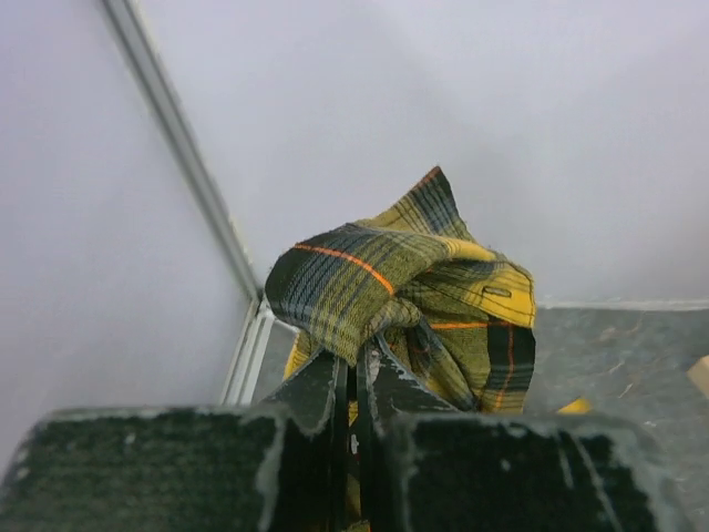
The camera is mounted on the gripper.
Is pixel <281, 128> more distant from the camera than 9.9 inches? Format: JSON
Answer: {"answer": true}
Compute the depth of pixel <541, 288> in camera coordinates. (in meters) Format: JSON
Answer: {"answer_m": 0.785}
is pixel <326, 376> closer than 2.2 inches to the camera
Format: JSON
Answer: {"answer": false}
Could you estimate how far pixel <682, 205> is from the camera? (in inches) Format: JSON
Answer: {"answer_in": 23.9}
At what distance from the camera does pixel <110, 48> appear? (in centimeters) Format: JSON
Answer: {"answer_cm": 48.9}
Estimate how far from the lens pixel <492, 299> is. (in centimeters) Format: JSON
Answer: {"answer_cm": 15.4}
